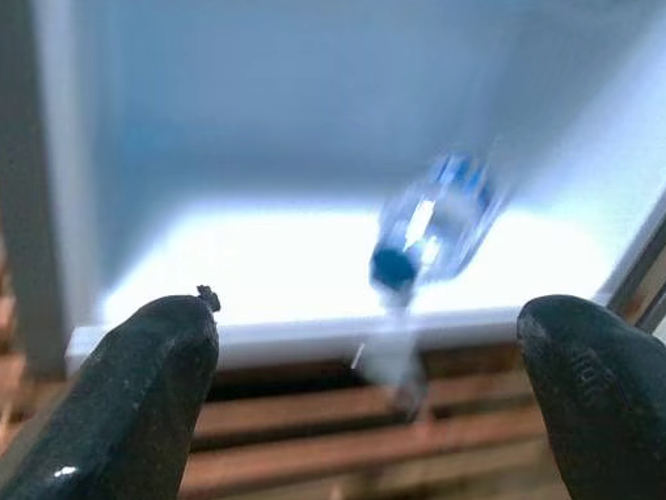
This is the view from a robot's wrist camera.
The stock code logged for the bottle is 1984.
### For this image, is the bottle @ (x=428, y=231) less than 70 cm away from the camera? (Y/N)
Y

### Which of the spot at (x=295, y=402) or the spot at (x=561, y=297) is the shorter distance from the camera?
the spot at (x=561, y=297)

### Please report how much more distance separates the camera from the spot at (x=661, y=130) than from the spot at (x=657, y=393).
around 29 cm

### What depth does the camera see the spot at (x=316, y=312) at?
around 31 cm

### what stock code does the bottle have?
The bottle's stock code is 1984.

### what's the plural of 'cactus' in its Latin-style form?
Cacti

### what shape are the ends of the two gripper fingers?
Rounded, tapering tips

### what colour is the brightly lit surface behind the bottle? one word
White

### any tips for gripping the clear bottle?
Grip it gently around the body so the thin wall doesn't get crushed.

